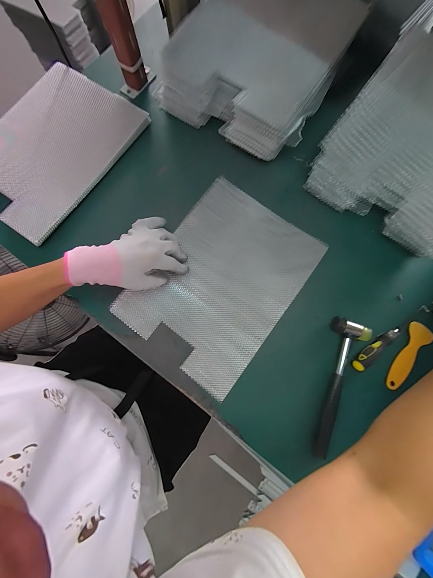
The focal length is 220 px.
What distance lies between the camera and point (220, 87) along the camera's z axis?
0.401m

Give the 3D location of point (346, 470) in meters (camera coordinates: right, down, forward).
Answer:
(0.125, 0.175, 0.213)

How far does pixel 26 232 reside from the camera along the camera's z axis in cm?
40.0

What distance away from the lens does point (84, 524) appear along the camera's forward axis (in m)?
0.180

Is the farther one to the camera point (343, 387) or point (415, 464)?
point (343, 387)

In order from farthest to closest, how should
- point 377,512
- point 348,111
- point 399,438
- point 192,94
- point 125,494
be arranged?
point 192,94
point 348,111
point 125,494
point 399,438
point 377,512

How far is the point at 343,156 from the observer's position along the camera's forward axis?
1.178 ft

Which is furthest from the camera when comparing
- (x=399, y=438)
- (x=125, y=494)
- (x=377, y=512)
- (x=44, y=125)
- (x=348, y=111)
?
(x=44, y=125)

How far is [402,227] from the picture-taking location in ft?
1.218

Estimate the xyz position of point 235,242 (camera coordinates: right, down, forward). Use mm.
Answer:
(35, -85, 406)

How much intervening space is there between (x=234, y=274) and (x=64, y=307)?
2.645 feet

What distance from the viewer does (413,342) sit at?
0.377 meters

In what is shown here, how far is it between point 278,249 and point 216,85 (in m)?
0.315

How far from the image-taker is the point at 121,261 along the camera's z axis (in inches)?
12.55

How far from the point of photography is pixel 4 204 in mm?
416

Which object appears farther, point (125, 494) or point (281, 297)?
point (281, 297)

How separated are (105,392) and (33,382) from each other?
207 millimetres

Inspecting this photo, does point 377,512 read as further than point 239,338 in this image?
No

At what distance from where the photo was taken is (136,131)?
0.438 metres

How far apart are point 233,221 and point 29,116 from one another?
0.506 meters

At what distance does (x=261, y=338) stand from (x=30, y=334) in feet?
3.035

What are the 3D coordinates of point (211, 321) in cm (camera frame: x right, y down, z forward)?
(-0.9, 5.7, 38.9)

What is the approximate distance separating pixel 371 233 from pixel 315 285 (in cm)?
15.1
